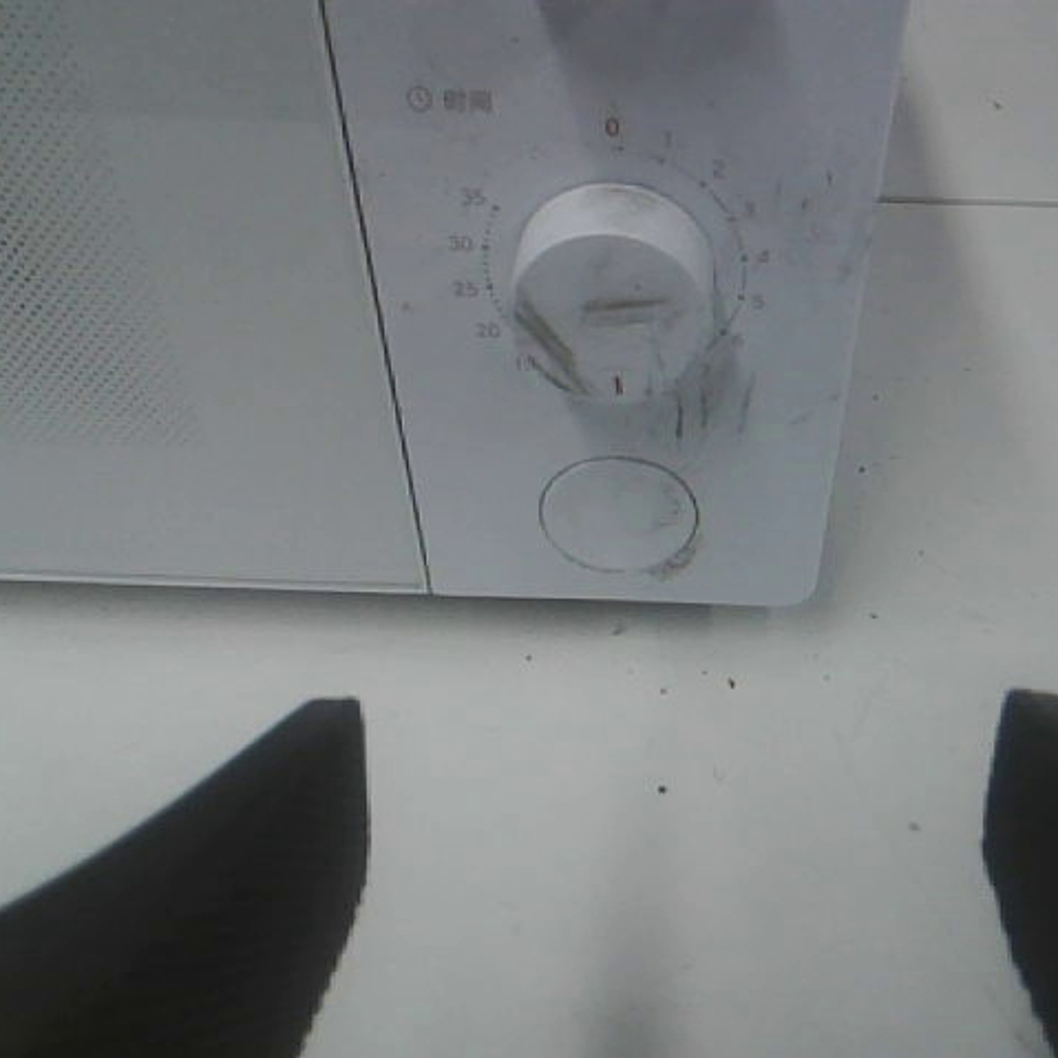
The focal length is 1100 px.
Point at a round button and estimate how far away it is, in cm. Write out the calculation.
Pixel: (619, 513)
Endpoints: (540, 516), (696, 516)
Apparent size = 696 − 540 = 156 px
Actual size ≈ 3.5 cm
Distance = focal length × actual size / apparent size = 1100 × 3.5 / 156 = 24.7 cm
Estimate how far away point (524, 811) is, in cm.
24.3
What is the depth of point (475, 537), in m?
0.254
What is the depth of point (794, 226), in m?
0.200
